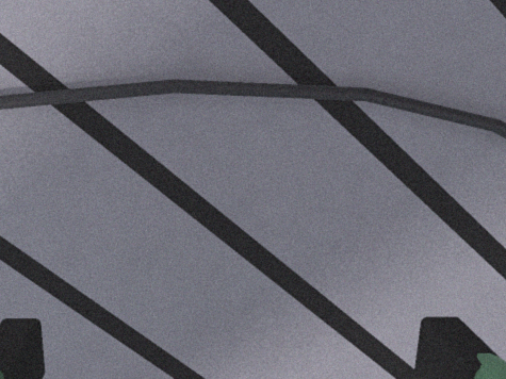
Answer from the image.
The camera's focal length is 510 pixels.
Does the surface at column 283, row 268 appear on the left or right relative to the tool tip?
Answer:
right
Does the surface at column 35, row 29 appear on the left or right relative to the tool tip?
Answer:
left
Does the surface at column 496, row 133 appear on the left or right relative to the tool tip?
Answer:
right
What distance is the surface at column 283, row 268 from the camera at? A rough figure will do. Say it as you would aloud.
Answer:
seventeen centimetres
Vertical misalignment, gripper frame, to the surface at column 496, row 133: how much and which way? A rough figure will do. Say it as you would aloud.
Answer:
up four centimetres
How much up-down offset separates the surface at column 35, row 29 from the TCP's approach line in the tool frame? A rough figure will do. Say it as you would aloud.
Answer:
up seven centimetres
